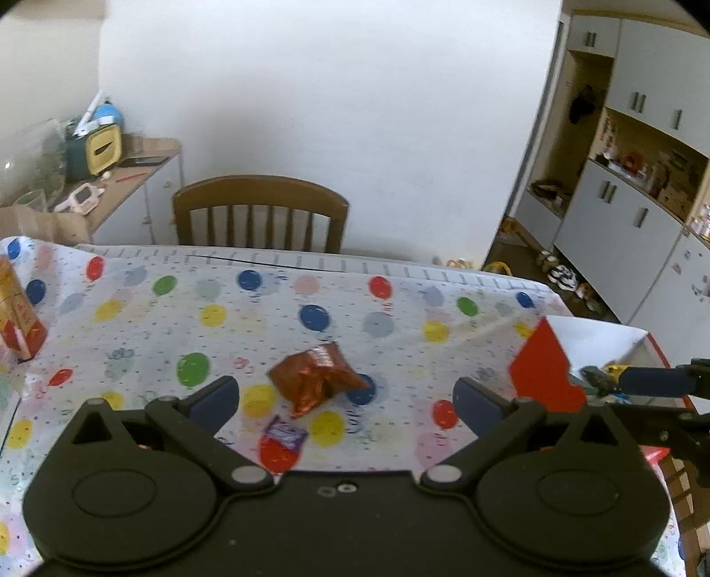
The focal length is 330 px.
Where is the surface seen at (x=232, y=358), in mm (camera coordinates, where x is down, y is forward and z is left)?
(69, 386, 143)

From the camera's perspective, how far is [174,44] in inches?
28.06

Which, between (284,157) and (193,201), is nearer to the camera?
(193,201)

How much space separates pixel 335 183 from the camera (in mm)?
1134

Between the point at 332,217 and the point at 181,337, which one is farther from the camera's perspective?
the point at 332,217

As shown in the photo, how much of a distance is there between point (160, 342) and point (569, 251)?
104.62 inches

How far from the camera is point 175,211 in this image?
72.0cm

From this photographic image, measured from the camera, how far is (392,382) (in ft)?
1.31

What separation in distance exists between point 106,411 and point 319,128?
110.4 cm

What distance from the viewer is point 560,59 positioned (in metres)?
1.81

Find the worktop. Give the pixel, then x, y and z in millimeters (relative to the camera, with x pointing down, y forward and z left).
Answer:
(249, 329), at (36, 428, 133)

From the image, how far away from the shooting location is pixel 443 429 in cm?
35.2

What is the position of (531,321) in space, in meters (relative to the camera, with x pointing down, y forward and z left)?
(0.035, 0.533, -0.329)

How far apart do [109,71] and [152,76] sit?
0.632ft

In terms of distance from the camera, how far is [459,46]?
81.9 centimetres

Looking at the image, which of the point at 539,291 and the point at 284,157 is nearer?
the point at 539,291

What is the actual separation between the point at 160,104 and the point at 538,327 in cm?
122.4

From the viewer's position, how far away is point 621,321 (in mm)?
1608
